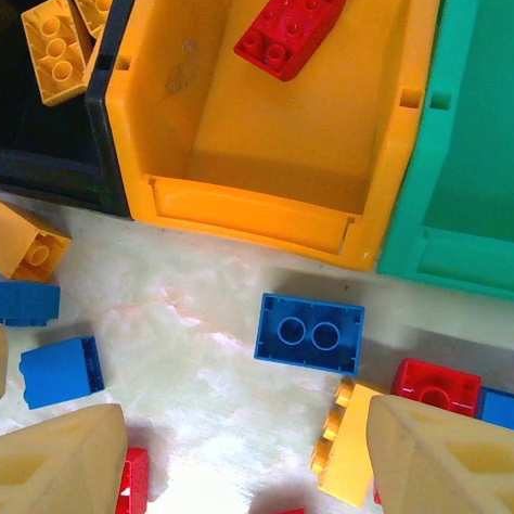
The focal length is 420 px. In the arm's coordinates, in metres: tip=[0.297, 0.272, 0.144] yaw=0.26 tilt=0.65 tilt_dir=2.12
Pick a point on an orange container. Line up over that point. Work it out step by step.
Orange container: pixel (230, 151)
Where the gripper would land: (299, 370)
Offset right in the image: about -0.032 m
Offset up in the image: about 0.120 m
Image right, in the arm's axes = (cos(yaw), sin(yaw)) = (cos(0.26), sin(0.26)) = (0.966, 0.257)
Image up, in the arm's axes = (-sin(yaw), cos(yaw)) = (-0.257, 0.966)
Move = offset right * image right + offset up * image up = -0.032 * (0.966, 0.257) + 0.120 * (-0.257, 0.966) = (-0.062, 0.108) m
Target = tip + move = (0.297, 0.272) + (-0.062, 0.108) = (0.235, 0.380) m
Distance to move = sqrt((-0.062)^2 + 0.108^2) = 0.125 m
Lined up to begin with (within 0.02 m)? 0.125 >= 0.02, so no
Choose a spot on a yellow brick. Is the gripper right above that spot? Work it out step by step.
Yellow brick: pixel (9, 236)
Where the gripper would land: (299, 370)
Offset right in the image: about -0.150 m
Offset up in the image: about 0.074 m
Image right, in the arm's axes = (cos(yaw), sin(yaw)) = (cos(0.26), sin(0.26)) = (0.966, 0.257)
Image up, in the arm's axes = (-sin(yaw), cos(yaw)) = (-0.257, 0.966)
Move = offset right * image right + offset up * image up = -0.150 * (0.966, 0.257) + 0.074 * (-0.257, 0.966) = (-0.164, 0.033) m
Target = tip + move = (0.297, 0.272) + (-0.164, 0.033) = (0.133, 0.305) m
Distance to move = sqrt((-0.164)^2 + 0.033^2) = 0.167 m
Lined up (within 0.02 m)? 0.167 >= 0.02, so no
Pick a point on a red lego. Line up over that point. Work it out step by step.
Red lego: pixel (445, 388)
Where the gripper would land: (299, 370)
Offset right in the image: about 0.065 m
Offset up in the image: about -0.007 m
Image right, in the arm's axes = (cos(yaw), sin(yaw)) = (cos(0.26), sin(0.26)) = (0.966, 0.257)
Image up, in the arm's axes = (-sin(yaw), cos(yaw)) = (-0.257, 0.966)
Move = offset right * image right + offset up * image up = 0.065 * (0.966, 0.257) + (-0.007) * (-0.257, 0.966) = (0.065, 0.010) m
Target = tip + move = (0.297, 0.272) + (0.065, 0.010) = (0.362, 0.282) m
Distance to move = sqrt(0.065^2 + 0.010^2) = 0.066 m
Lined up to begin with (within 0.02 m)? 0.066 >= 0.02, so no
